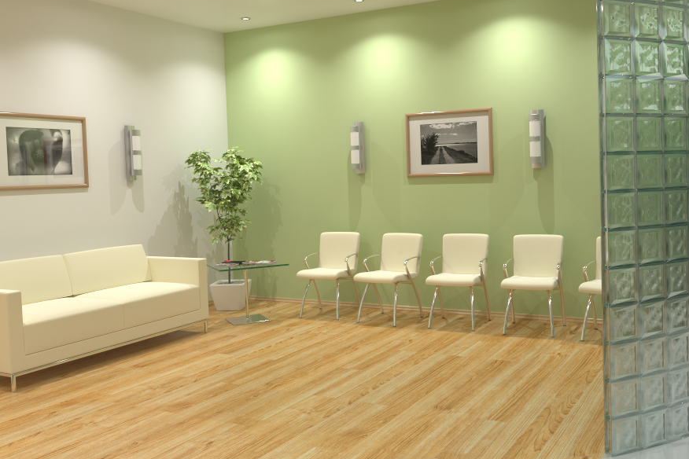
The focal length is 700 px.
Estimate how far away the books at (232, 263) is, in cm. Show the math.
Edge pixels: (217, 263), (250, 263)
Physical size ~ 35.2 cm
Apparent size = 250 - 217 = 33 px
Distance = focal length * physical size / apparent size = 700 * 35.2 / 33 = 746.7 cm
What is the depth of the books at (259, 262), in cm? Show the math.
Edge pixels: (242, 263), (276, 262)
Physical size ~ 36.7 cm
Apparent size = sqrt((276 - 242)**2 + (263 - 262)**2) = 34 px
Distance = focal length * physical size / apparent size = 700 * 36.7 / 34 = 755.6 cm
